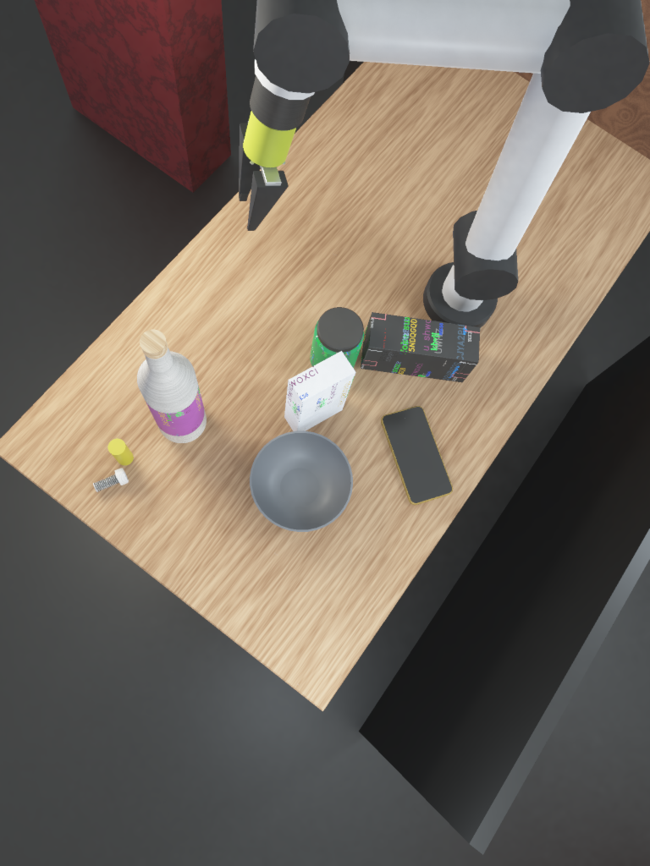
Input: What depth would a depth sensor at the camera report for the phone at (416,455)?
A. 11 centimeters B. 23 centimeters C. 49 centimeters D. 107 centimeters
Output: D
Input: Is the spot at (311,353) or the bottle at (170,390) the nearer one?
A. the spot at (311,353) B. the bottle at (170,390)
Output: B
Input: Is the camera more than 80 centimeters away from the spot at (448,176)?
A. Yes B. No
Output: A
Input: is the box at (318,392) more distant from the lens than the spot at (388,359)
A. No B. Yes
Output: A
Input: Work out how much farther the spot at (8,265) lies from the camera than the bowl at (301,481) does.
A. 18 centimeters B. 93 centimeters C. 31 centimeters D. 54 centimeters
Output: B
